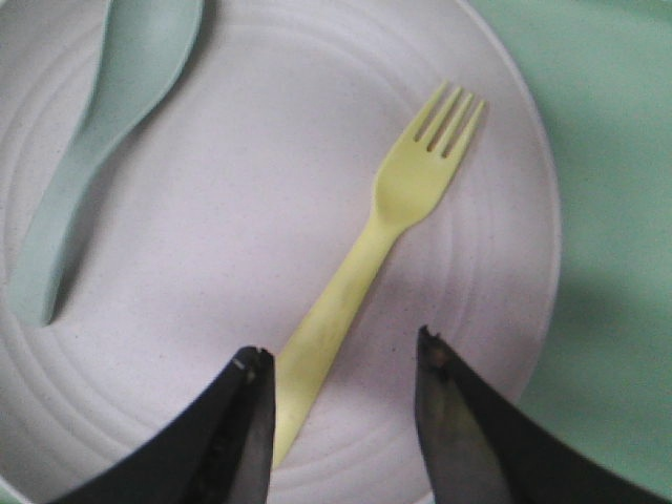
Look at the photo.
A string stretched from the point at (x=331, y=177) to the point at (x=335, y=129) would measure 1.9 centimetres.
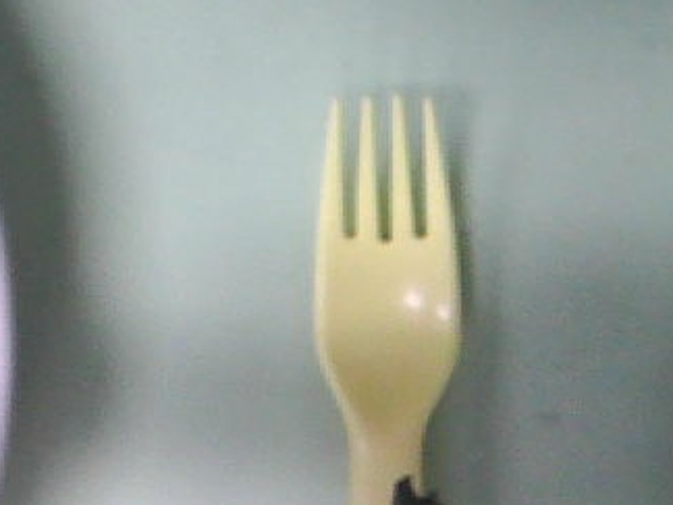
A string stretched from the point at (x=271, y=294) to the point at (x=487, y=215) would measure 4.2 centimetres.
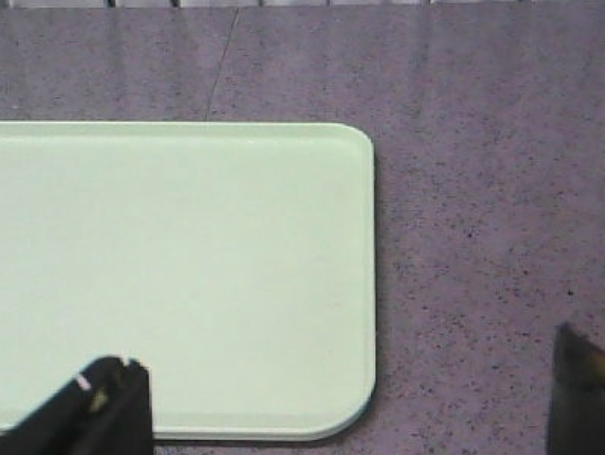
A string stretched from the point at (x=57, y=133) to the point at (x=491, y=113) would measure 32.6 centimetres.
